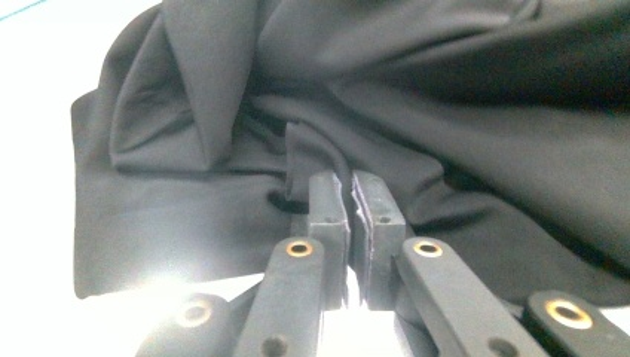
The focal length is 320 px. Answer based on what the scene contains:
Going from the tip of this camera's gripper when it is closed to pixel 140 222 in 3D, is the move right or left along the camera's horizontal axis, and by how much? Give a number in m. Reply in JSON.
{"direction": "left", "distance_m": 0.061}

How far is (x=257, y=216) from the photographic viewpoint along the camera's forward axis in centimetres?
9.8

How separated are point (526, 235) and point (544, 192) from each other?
1.3cm

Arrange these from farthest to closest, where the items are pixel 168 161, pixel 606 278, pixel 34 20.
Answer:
pixel 34 20 → pixel 168 161 → pixel 606 278

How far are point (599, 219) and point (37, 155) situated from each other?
209 mm

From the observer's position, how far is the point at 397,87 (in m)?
0.098

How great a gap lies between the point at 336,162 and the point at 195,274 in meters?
0.054

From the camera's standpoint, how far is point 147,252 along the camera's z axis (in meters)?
0.094

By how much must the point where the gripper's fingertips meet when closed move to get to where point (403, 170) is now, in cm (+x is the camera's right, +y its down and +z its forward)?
(1.8, -1.1, -1.5)

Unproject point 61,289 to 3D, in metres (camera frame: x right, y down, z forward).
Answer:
(-0.075, 0.033, 0.095)

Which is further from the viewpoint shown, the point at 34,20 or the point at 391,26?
the point at 34,20

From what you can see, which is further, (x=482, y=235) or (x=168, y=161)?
(x=168, y=161)

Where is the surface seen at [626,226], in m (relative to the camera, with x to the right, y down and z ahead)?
(0.082, 0.012, 0.084)

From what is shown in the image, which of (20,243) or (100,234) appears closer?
(100,234)

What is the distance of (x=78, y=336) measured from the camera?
10.4 centimetres

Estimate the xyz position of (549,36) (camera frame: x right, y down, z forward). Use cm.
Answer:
(6.3, -3.8, 8.5)

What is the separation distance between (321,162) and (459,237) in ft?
0.157

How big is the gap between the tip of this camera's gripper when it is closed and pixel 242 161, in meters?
0.037

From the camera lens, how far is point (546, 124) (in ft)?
0.316

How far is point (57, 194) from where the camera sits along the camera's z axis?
12.9cm

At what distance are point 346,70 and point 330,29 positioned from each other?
0.042 ft

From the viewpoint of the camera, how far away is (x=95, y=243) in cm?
9.6

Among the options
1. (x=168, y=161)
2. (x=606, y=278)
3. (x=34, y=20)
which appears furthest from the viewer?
(x=34, y=20)

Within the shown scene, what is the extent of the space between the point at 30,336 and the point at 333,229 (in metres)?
0.109

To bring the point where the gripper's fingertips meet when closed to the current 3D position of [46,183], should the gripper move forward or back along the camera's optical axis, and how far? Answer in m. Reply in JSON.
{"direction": "forward", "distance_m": 0.023}

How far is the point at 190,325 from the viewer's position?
0.176 ft

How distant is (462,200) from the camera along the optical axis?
95 millimetres
